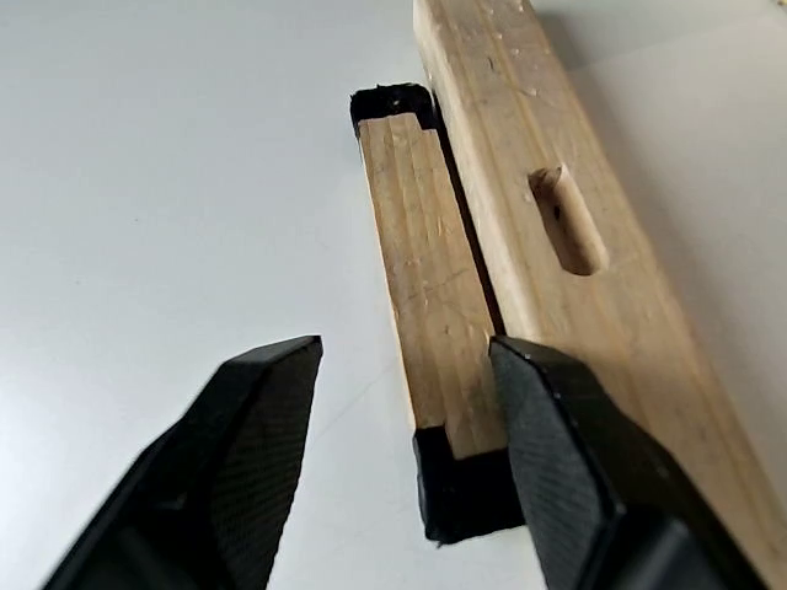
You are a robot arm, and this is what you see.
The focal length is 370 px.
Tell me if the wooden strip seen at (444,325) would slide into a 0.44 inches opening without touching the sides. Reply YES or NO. NO.
